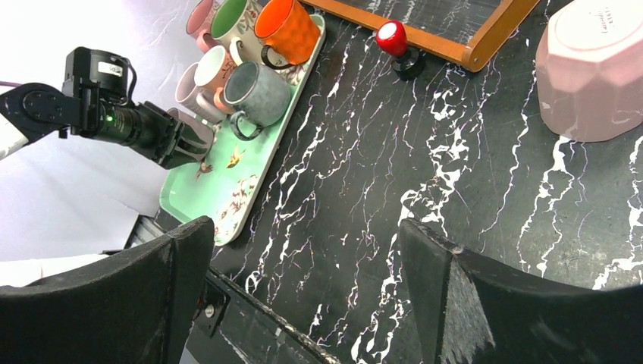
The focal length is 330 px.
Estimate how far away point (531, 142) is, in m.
0.33
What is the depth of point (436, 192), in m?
0.37
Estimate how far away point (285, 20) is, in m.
0.52
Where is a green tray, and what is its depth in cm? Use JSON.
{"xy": [217, 196], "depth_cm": 61.4}
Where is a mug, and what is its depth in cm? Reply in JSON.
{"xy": [255, 90], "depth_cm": 50.3}
